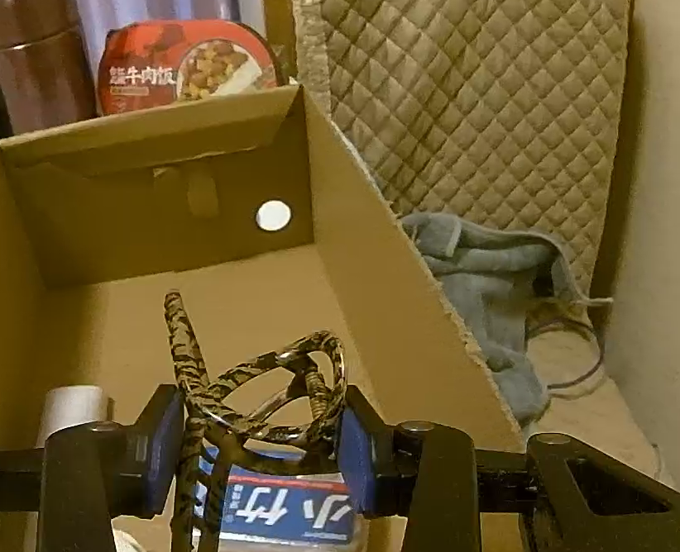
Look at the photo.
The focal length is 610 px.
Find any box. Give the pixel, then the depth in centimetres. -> (366,208), 30.2 cm
